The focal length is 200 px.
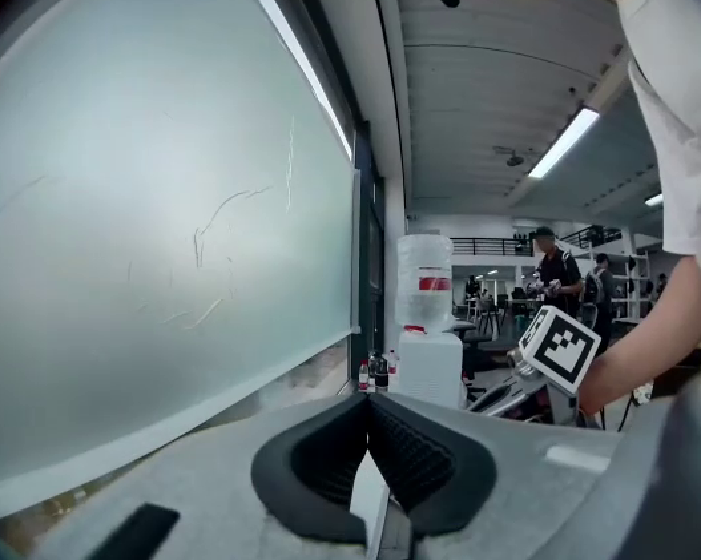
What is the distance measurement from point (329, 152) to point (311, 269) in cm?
69.7

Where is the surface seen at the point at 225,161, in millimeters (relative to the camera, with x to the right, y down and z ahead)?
(-311, -297, 426)

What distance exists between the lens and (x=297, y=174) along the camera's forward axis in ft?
2.467

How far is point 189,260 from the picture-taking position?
0.356m

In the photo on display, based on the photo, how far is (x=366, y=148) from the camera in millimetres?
1609

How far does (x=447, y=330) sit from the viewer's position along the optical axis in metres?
0.891

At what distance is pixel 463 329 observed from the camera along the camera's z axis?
6.360 ft

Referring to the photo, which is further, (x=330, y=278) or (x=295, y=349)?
(x=330, y=278)

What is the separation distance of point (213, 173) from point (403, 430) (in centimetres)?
56.9

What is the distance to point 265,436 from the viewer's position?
6.0cm

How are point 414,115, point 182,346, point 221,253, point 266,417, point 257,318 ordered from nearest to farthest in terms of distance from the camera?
point 266,417
point 182,346
point 221,253
point 257,318
point 414,115

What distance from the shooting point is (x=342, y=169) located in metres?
1.271

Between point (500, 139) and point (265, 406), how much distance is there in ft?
10.454

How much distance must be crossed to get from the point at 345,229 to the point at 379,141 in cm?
129.2

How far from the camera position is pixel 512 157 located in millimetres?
1631

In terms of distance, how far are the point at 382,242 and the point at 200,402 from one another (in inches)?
92.70

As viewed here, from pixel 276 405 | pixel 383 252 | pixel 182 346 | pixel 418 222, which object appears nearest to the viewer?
pixel 182 346

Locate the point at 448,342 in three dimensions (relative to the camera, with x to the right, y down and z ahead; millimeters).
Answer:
(433, 272, 795)

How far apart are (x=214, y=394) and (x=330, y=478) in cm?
46.7

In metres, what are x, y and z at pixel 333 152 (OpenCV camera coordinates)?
(-0.109, -0.759, 1.099)

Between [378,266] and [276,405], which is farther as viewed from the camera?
[378,266]

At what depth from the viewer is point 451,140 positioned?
2.005 meters

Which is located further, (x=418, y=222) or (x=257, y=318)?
(x=418, y=222)
